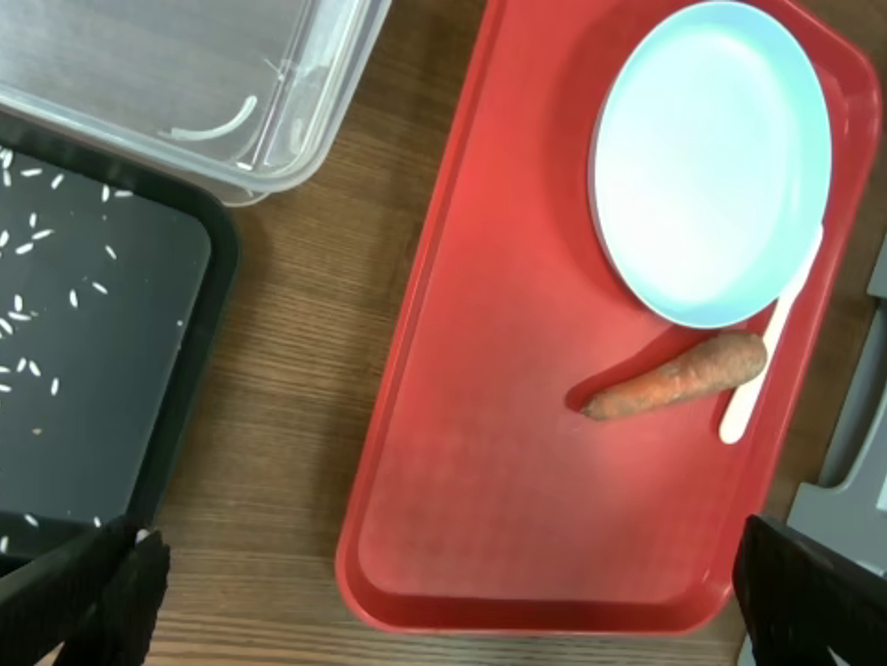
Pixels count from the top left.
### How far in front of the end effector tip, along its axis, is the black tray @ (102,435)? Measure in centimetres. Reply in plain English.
Counting only the direction the gripper points, the black tray @ (102,435) is ahead of the jaw tips by 14.2 centimetres.

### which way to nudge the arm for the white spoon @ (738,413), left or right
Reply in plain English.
Compared with the jaws, the white spoon @ (738,413) is off to the right.

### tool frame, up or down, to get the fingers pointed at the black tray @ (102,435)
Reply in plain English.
In the gripper's own frame, pointing straight at the black tray @ (102,435) requires the gripper to move down.

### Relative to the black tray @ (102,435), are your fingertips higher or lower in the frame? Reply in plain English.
In the frame, the fingertips appear lower than the black tray @ (102,435).

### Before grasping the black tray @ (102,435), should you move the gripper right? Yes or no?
No.

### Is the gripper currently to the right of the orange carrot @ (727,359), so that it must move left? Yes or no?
No.

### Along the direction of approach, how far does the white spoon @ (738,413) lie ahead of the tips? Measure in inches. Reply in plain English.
Measured along the approach axis, the fingertips are short of the white spoon @ (738,413) by 10.5 inches.

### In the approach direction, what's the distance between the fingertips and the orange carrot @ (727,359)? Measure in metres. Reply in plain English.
In the gripper's forward direction, the gap from the tips to the orange carrot @ (727,359) measures 0.244 metres.

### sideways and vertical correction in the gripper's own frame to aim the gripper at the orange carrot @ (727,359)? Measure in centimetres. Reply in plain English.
The alignment correction needed for the orange carrot @ (727,359) in the end effector's frame is 16.6 centimetres to the right and 9.8 centimetres down.

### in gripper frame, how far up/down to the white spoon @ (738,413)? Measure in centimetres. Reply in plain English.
The TCP, moving up or down in the gripper frame to center on the white spoon @ (738,413), needs to go 15.2 centimetres down.

